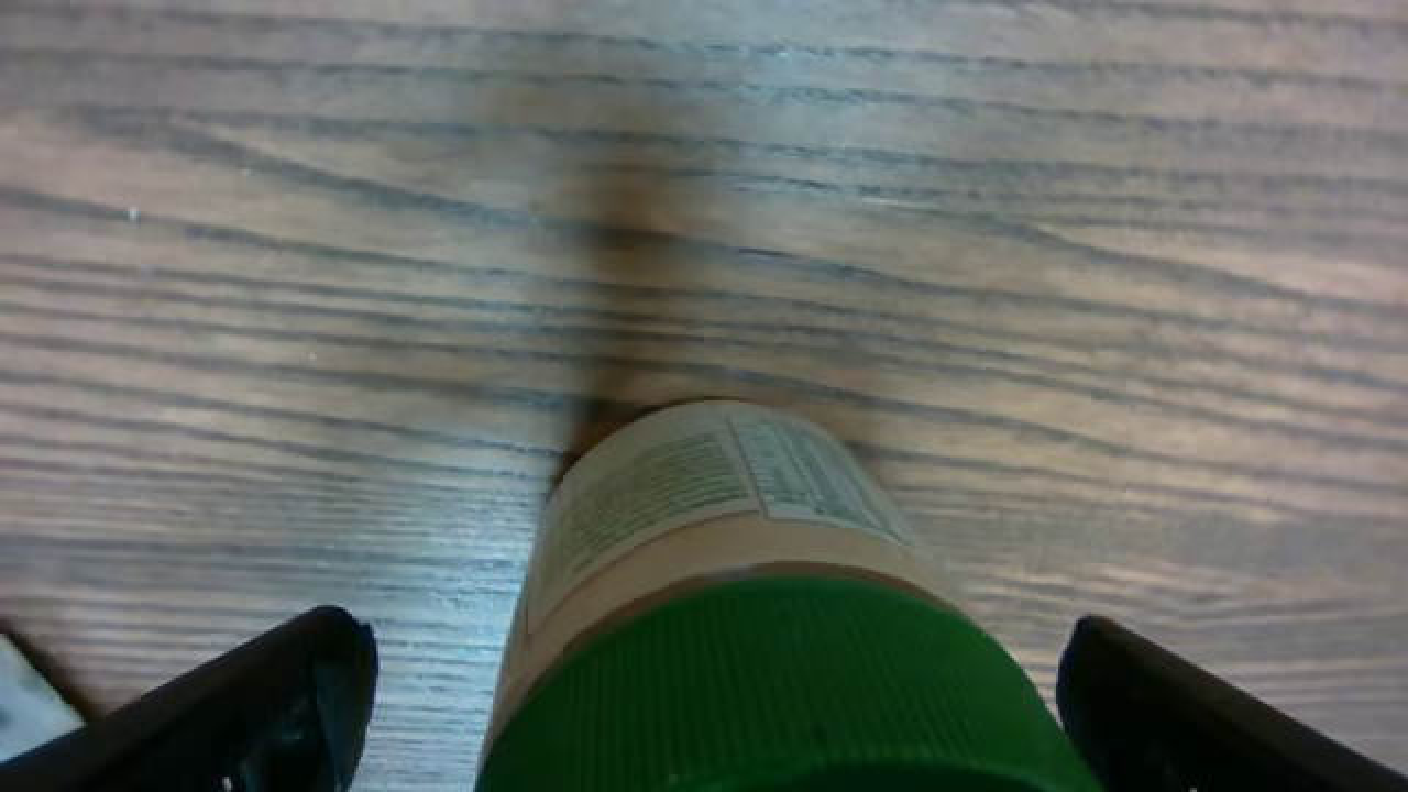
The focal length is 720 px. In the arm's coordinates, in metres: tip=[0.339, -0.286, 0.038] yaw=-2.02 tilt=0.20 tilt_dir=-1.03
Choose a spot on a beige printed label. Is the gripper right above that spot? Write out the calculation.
Beige printed label: at (705, 496)
Where the gripper would land: (676, 510)
Offset right in the image ≈ 0.001 m
Offset up in the image ≈ 0.021 m
Image right, in the arm's axes = (cos(yaw), sin(yaw)) = (cos(-2.02), sin(-2.02)) = (-0.434, -0.901)
Image up, in the arm's axes = (-sin(yaw), cos(yaw)) = (0.901, -0.434)
Move = offset right × image right + offset up × image up = 0.001 × (-0.434, -0.901) + 0.021 × (0.901, -0.434) = (0.018, -0.010) m
Target = tip + move = (0.339, -0.286) + (0.018, -0.010) = (0.357, -0.296) m
Distance to move = √(0.018² + (-0.010)²) = 0.021 m
Lined up (within 0.02 m)? 0.021 ≥ 0.02, so no
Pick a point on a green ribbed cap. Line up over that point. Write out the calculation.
Green ribbed cap: at (773, 687)
Where the gripper would land: (676, 510)
Offset right in the image ≈ 0.003 m
Offset up in the image ≈ 0.016 m (measured parallel to the ground, though from here the point appears below the landing spot)
Image right, in the arm's axes = (cos(yaw), sin(yaw)) = (cos(-2.02), sin(-2.02)) = (-0.434, -0.901)
Image up, in the arm's axes = (-sin(yaw), cos(yaw)) = (0.901, -0.434)
Move = offset right × image right + offset up × image up = 0.003 × (-0.434, -0.901) + 0.016 × (0.901, -0.434) = (0.013, -0.010) m
Target = tip + move = (0.339, -0.286) + (0.013, -0.010) = (0.352, -0.296) m
Distance to move = √(0.013² + (-0.010)²) = 0.016 m
Lined up before the move (within 0.02 m)? 0.016 < 0.02, so yes
